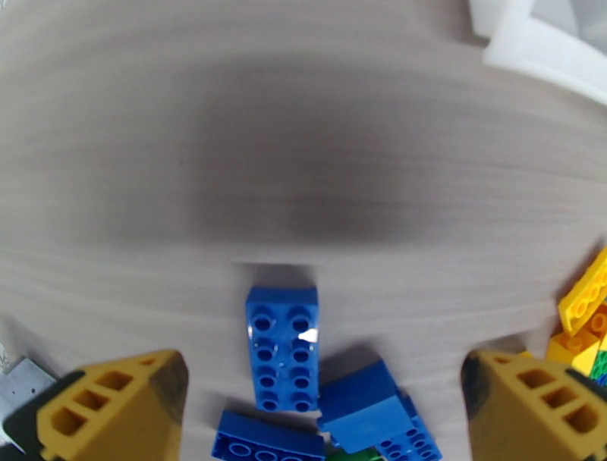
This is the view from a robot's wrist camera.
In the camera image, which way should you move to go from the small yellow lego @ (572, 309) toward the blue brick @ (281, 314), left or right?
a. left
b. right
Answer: a.
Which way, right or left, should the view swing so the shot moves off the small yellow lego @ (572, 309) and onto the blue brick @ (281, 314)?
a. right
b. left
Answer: b.
